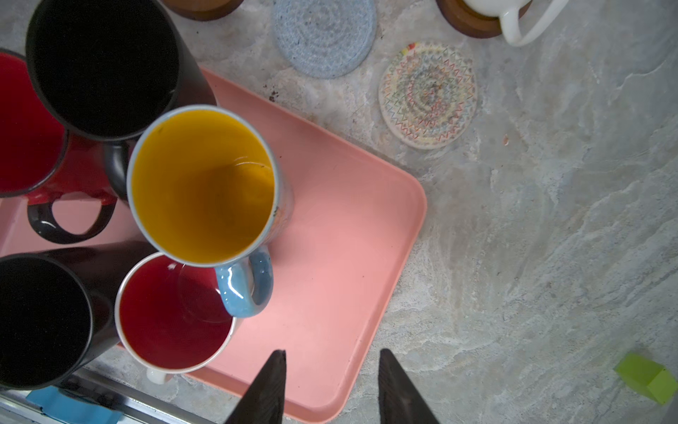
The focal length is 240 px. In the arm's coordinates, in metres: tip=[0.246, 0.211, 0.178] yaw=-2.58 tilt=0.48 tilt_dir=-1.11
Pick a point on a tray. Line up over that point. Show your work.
Tray: at (340, 252)
Spot straight below the gripper: (316, 279)
Gap right in the image ≈ 0.026 m
Gap up in the image ≈ 0.027 m
Image right, in the arm's axes = (cos(yaw), sin(yaw)) = (cos(-2.58), sin(-2.58)) = (-0.846, -0.533)
Image up, in the arm's axes = (-sin(yaw), cos(yaw)) = (0.533, -0.846)
Move = gap right × image right + gap up × image up = 0.026 × (-0.846, -0.533) + 0.027 × (0.533, -0.846) = (-0.008, -0.037) m
New position = tip + move = (0.246, 0.211) + (-0.008, -0.037) = (0.238, 0.174) m
Distance to move = √((-0.008)² + (-0.037)²) = 0.038 m
Lined up before moving (within 0.02 m)? 0.038 ≥ 0.02, so no
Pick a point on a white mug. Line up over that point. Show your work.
White mug: at (514, 39)
Spot straight below the gripper: (316, 279)
Gap right in the image ≈ 0.198 m
Gap up in the image ≈ 0.229 m
Image right, in the arm's axes = (cos(yaw), sin(yaw)) = (cos(-2.58), sin(-2.58)) = (-0.846, -0.533)
Image up, in the arm's axes = (-sin(yaw), cos(yaw)) = (0.533, -0.846)
Move = gap right × image right + gap up × image up = 0.198 × (-0.846, -0.533) + 0.229 × (0.533, -0.846) = (-0.045, -0.299) m
New position = tip + move = (0.246, 0.211) + (-0.045, -0.299) = (0.201, -0.088) m
Distance to move = √((-0.045)² + (-0.299)²) = 0.302 m
Lined up before moving (within 0.02 m)? 0.302 ≥ 0.02, so no
